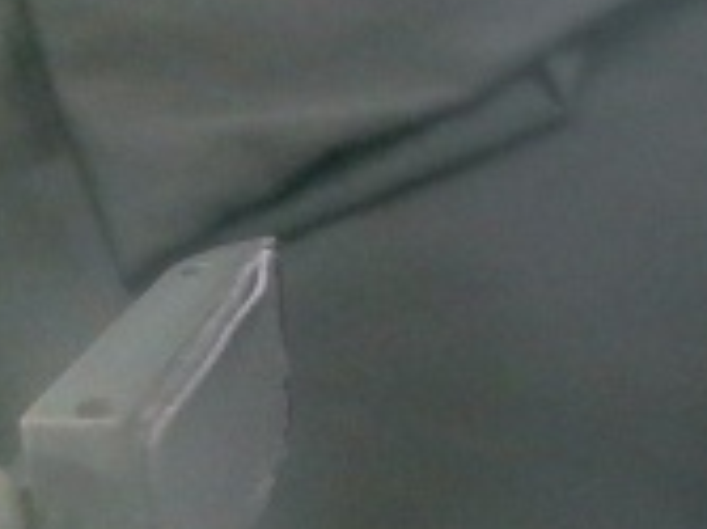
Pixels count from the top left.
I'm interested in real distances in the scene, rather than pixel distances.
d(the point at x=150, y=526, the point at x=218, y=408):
16 mm.
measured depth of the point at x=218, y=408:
84 mm.
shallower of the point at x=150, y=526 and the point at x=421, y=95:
The point at x=150, y=526.
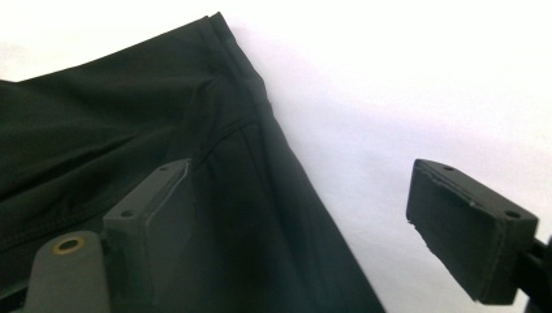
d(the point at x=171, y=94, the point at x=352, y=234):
153 mm.
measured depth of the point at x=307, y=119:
185 mm.
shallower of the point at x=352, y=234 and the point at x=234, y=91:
The point at x=352, y=234.
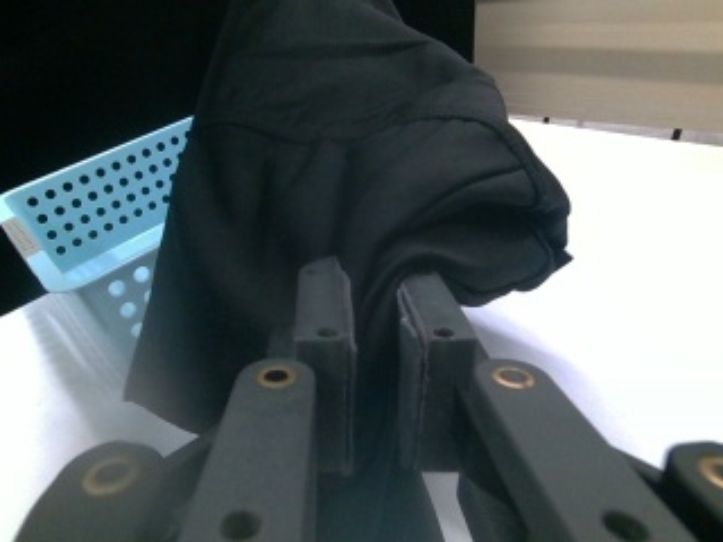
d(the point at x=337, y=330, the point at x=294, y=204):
74 mm.
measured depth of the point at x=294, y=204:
146 mm.
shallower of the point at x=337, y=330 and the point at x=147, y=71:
The point at x=337, y=330.
